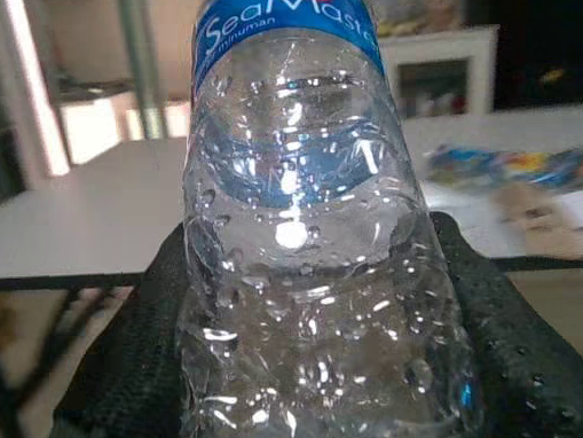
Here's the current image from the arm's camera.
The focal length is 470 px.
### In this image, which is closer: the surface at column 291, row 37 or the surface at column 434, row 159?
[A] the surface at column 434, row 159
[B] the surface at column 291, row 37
B

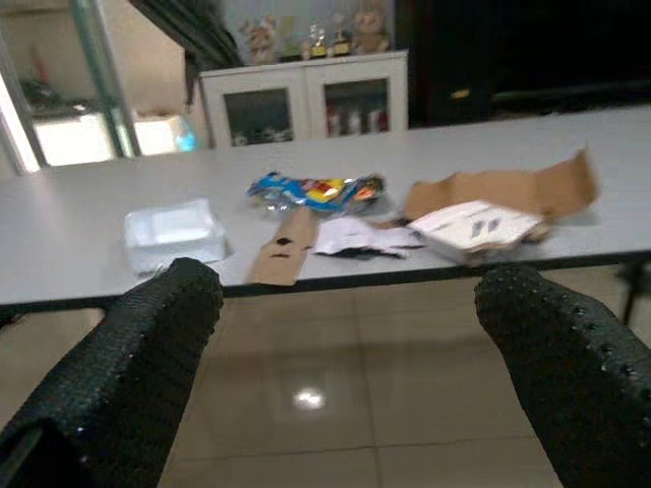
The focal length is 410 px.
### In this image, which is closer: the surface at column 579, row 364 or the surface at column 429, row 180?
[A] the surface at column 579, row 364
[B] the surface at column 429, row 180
A

